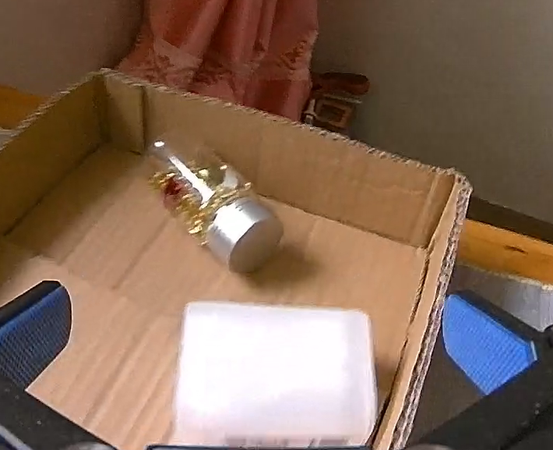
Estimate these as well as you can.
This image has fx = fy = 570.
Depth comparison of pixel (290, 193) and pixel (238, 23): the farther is pixel (238, 23).
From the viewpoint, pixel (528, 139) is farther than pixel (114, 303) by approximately 72.3 cm.
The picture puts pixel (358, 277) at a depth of 34.8 cm.
